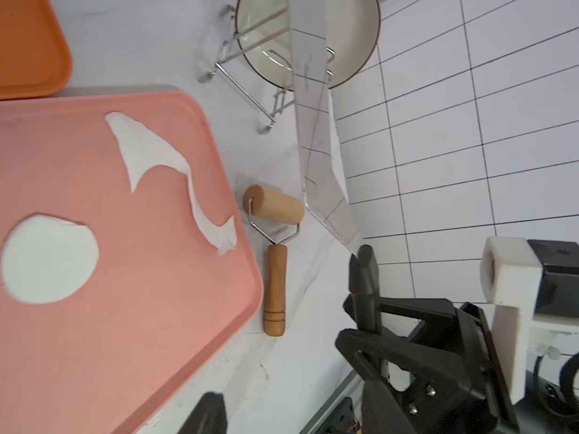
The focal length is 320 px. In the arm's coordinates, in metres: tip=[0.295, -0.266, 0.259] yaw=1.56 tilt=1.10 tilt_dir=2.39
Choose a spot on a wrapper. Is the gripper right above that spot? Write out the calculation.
Wrapper: pixel (49, 258)
Where the gripper would land: (12, 343)
Error right in the image ≈ 0.014 m
Error up in the image ≈ 0.060 m
Image right, in the arm's axes = (cos(yaw), sin(yaw)) = (cos(1.56), sin(1.56)) = (0.011, 1.000)
Image up, in the arm's axes = (-sin(yaw), cos(yaw)) = (-1.000, 0.011)
Move = error right × image right + error up × image up = 0.014 × (0.011, 1.000) + 0.060 × (-1.000, 0.011) = (-0.060, 0.015) m
Goal = tip + move = (0.295, -0.266) + (-0.060, 0.015) = (0.235, -0.251) m
Length of the move = √((-0.060)² + 0.015²) = 0.062 m
Lined up (within 0.02 m)? 0.062 ≥ 0.02, so no
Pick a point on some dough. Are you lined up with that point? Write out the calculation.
Dough: pixel (145, 152)
Where the gripper would land: (12, 343)
Error right in the image ≈ 0.086 m
Error up in the image ≈ 0.174 m
Image right, in the arm's axes = (cos(yaw), sin(yaw)) = (cos(1.56), sin(1.56)) = (0.011, 1.000)
Image up, in the arm's axes = (-sin(yaw), cos(yaw)) = (-1.000, 0.011)
Move = error right × image right + error up × image up = 0.086 × (0.011, 1.000) + 0.174 × (-1.000, 0.011) = (-0.173, 0.088) m
Goal = tip + move = (0.295, -0.266) + (-0.173, 0.088) = (0.122, -0.178) m
Length of the move = √((-0.173)² + 0.088²) = 0.194 m
Lined up (within 0.02 m)? 0.194 ≥ 0.02, so no
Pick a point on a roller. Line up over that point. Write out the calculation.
Roller: pixel (276, 279)
Where the gripper would land: (12, 343)
Error right in the image ≈ 0.296 m
Error up in the image ≈ 0.059 m
Image right, in the arm's axes = (cos(yaw), sin(yaw)) = (cos(1.56), sin(1.56)) = (0.011, 1.000)
Image up, in the arm's axes = (-sin(yaw), cos(yaw)) = (-1.000, 0.011)
Move = error right × image right + error up × image up = 0.296 × (0.011, 1.000) + 0.059 × (-1.000, 0.011) = (-0.056, 0.297) m
Goal = tip + move = (0.295, -0.266) + (-0.056, 0.297) = (0.239, 0.031) m
Length of the move = √((-0.056)² + 0.297²) = 0.302 m
Lined up before the move (within 0.02 m)? 0.302 ≥ 0.02, so no
